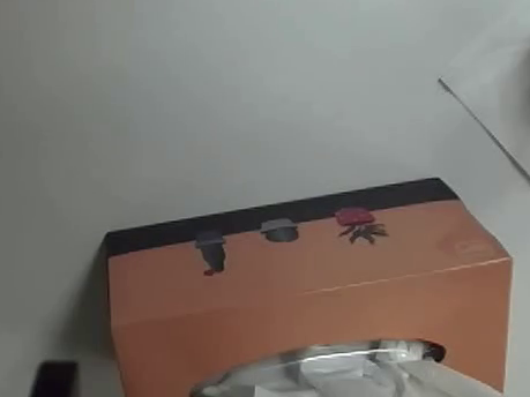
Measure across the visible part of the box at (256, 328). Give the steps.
Real size ≈ 23.2 cm
Endpoints: (115, 352), (509, 286)
Size in pixels = sqrt((509 - 115)^2 + (352 - 286)^2) = 399 px
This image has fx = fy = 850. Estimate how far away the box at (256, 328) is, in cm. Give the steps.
Depth = focal length * real size / size in pixels = 850 * 23.2 / 399 = 49.4 cm
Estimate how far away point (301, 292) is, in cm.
48.6
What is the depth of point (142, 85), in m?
0.54
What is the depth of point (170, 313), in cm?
48.8
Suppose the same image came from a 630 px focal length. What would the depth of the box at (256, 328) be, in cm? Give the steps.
Depth = focal length * real size / size in pixels = 630 * 23.2 / 399 = 36.6 cm
